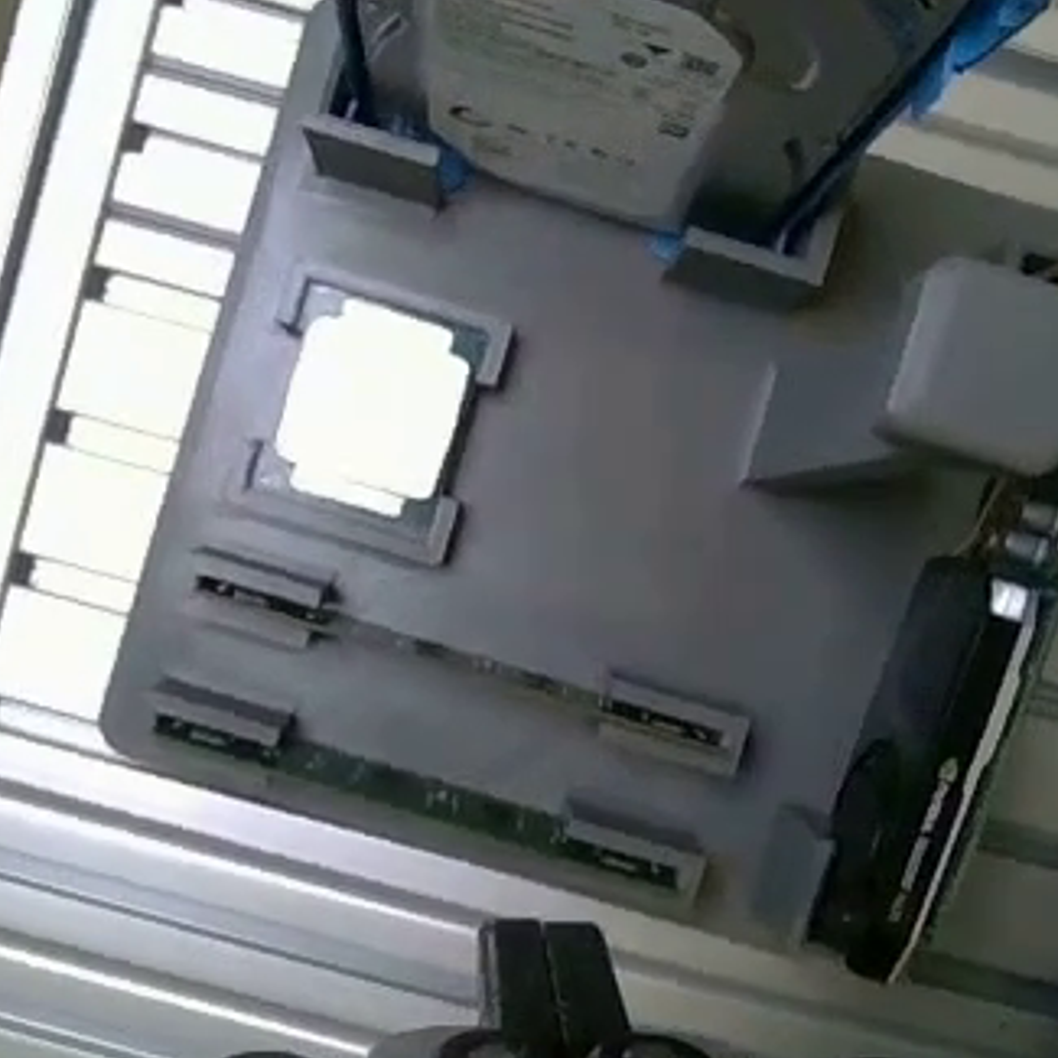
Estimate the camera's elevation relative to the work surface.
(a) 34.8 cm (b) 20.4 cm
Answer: a
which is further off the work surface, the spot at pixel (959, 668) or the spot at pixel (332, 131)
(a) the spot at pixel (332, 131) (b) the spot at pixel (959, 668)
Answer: b
